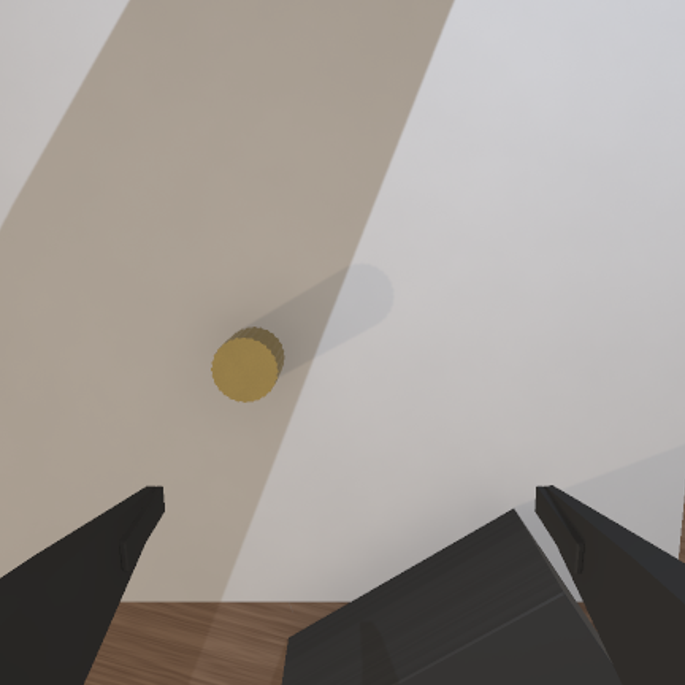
Question: distance camera the point at x=149, y=558
Give it in inches.
Answer: Approximately 12.1 inches.

Question: Please report the distance between the lens and the cap near x=248, y=365. Give it in inches.
Answer: Approximately 9.9 inches.

Question: I want to know how far the box near x=460, y=660 is from the camera. Give it in inches.
Answer: Approximately 9.3 inches.

Question: Check whether the distance from the camera to the point at x=3, y=384 exceeds 18 inches. (Y/N)
Answer: N.

Question: Can you tell how far the point at x=619, y=15 is from the camera, in inches?
Answer: Approximately 9.6 inches.

Question: Could you estimate how far the point at x=508, y=206 is from the camera, in inches?
Answer: Approximately 10.3 inches.

